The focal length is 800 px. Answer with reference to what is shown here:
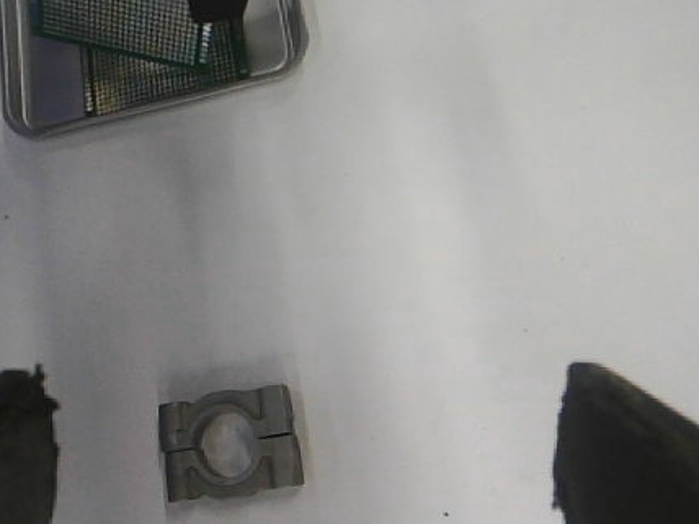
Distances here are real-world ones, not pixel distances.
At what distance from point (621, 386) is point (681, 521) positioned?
2.3 centimetres

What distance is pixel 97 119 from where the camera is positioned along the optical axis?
0.352m

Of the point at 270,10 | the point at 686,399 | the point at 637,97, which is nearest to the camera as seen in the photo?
the point at 686,399

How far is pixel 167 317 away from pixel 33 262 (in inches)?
2.63

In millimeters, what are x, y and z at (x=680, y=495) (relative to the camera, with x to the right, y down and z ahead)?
(34, 24, 87)

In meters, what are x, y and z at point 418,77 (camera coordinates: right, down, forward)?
(0.029, -0.079, 0.344)

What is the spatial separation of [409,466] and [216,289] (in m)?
0.103

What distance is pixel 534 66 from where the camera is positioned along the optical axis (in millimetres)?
339

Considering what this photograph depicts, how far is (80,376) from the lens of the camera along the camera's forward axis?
1.072ft

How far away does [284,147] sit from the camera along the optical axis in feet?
1.125

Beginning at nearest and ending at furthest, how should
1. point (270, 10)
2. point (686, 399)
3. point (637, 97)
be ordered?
point (686, 399) < point (637, 97) < point (270, 10)

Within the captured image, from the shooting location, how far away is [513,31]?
344 millimetres

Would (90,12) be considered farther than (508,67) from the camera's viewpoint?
Yes

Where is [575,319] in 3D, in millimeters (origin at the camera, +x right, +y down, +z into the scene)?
(85, 21, 312)

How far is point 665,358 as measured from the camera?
1.000 feet

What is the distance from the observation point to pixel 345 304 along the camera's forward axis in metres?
0.323

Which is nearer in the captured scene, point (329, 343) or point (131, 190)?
point (329, 343)

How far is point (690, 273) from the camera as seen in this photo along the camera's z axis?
1.020 feet

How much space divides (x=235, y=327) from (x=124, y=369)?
0.049 meters

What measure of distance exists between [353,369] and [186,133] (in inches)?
5.02

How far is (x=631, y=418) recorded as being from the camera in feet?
0.320

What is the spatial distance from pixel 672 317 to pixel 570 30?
124 millimetres

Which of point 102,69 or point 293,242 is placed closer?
point 293,242
